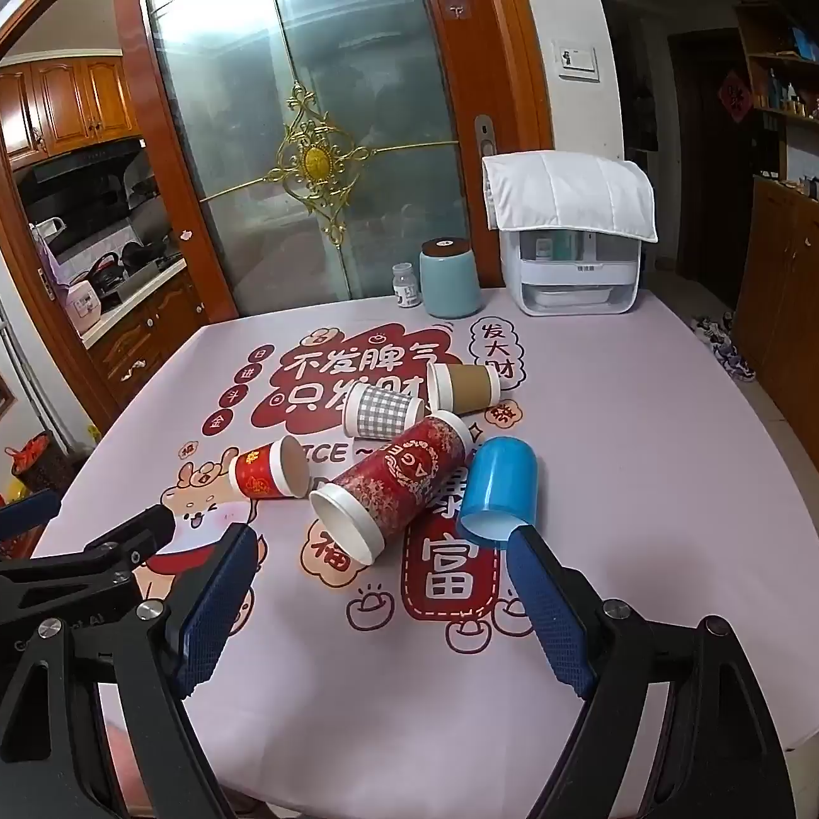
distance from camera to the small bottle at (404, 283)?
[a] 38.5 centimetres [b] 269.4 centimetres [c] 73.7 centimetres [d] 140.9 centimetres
[c]
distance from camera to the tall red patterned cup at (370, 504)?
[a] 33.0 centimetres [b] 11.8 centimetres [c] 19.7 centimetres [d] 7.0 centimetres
[a]
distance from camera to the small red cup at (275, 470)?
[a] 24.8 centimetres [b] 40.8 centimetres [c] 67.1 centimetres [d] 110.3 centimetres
[b]
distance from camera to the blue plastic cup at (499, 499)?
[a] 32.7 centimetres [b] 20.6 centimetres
[a]
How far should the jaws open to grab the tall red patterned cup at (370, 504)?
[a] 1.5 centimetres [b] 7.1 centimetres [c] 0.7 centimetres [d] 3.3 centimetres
[b]
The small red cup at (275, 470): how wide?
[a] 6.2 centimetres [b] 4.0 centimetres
[a]
